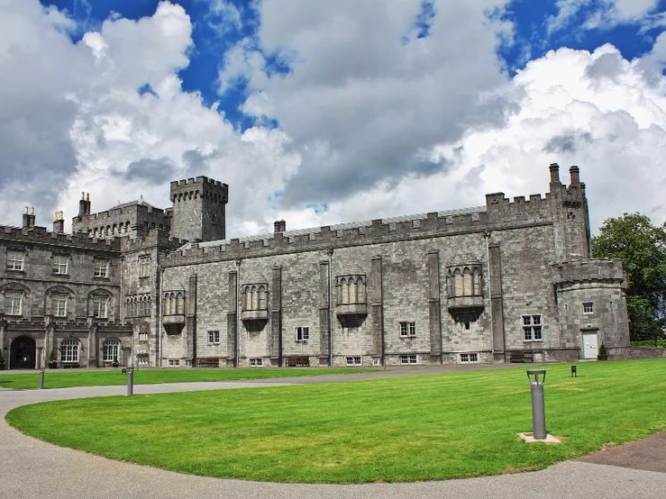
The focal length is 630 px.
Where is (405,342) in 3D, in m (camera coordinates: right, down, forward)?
(5.16, 6.60, 44.76)

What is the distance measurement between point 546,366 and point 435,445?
24.8 m

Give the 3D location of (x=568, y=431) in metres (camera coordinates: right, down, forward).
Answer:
(4.21, 3.27, 11.38)

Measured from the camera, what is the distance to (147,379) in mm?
31124

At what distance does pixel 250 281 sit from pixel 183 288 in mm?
7735

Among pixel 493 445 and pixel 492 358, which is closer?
pixel 493 445

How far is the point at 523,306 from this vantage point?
41.2 m

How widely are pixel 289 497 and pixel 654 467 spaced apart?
5283 millimetres

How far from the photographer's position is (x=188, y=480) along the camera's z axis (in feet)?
28.2

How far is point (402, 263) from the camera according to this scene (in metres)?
45.8

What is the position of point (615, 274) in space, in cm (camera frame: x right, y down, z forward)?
(1689, 149, 3815)

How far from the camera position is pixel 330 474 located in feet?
28.6

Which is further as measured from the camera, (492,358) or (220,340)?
(220,340)

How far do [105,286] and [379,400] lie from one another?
48.3 meters

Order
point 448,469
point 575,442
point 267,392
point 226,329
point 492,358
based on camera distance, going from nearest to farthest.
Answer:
point 448,469 < point 575,442 < point 267,392 < point 492,358 < point 226,329

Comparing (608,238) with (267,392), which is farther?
(608,238)

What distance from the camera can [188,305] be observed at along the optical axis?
5592cm

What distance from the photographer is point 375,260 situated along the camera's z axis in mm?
46632

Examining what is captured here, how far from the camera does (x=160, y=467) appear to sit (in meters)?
9.36

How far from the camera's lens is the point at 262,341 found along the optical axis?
51304 mm

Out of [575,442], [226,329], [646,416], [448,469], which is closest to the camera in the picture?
[448,469]

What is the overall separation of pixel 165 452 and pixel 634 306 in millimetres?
56407

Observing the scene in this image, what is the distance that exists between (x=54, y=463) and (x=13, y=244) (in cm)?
5028
